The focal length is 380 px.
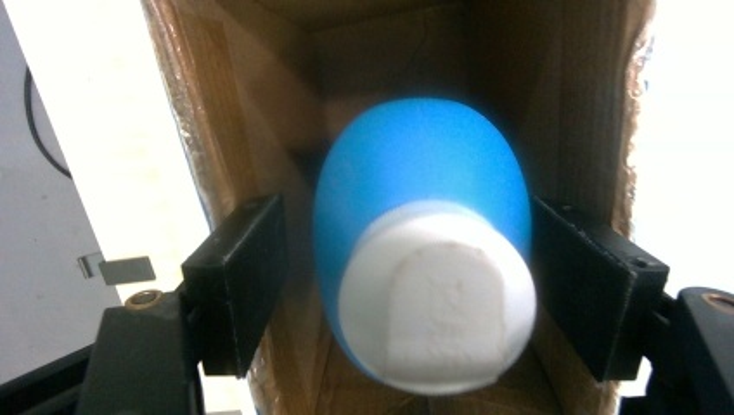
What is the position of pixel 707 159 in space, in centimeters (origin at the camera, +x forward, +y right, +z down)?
(23.5, 21.5, -3.0)

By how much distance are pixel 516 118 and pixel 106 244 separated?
32.4cm

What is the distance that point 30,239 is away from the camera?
1.077 m

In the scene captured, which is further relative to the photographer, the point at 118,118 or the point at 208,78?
the point at 118,118

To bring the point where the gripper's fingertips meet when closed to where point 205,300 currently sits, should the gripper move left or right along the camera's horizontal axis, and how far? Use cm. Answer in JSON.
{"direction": "left", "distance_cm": 3.9}

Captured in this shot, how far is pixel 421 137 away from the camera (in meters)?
0.073

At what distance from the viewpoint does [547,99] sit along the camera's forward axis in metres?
0.115

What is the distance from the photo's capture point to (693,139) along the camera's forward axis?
232 mm

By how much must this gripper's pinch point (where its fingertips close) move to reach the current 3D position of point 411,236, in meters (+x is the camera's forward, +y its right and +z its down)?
(-0.054, -0.003, -0.003)

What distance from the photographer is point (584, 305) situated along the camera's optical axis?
75mm

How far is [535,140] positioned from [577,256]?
6.2 cm

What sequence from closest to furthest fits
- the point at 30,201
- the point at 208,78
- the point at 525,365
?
the point at 208,78, the point at 525,365, the point at 30,201

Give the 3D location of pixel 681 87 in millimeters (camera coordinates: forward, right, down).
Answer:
(225, 189, -73)

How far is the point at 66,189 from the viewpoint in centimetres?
102.3

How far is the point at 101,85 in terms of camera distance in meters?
0.263

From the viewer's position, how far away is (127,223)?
298 mm

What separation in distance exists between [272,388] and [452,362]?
0.070m

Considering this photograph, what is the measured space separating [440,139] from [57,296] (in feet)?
4.755

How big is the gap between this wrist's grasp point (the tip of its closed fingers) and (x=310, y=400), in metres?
0.075

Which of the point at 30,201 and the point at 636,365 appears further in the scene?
the point at 30,201

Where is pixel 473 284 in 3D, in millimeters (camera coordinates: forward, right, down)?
(57, 16, 12)

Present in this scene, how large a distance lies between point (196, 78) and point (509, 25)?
120 mm

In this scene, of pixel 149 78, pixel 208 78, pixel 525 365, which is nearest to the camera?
pixel 208 78

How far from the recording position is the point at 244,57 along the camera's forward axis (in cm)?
11.5

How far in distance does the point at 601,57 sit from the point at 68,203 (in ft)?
4.260

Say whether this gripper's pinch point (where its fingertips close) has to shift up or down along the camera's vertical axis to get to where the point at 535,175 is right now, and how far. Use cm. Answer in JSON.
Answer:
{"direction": "up", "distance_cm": 1.9}

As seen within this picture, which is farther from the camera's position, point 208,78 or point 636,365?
point 208,78
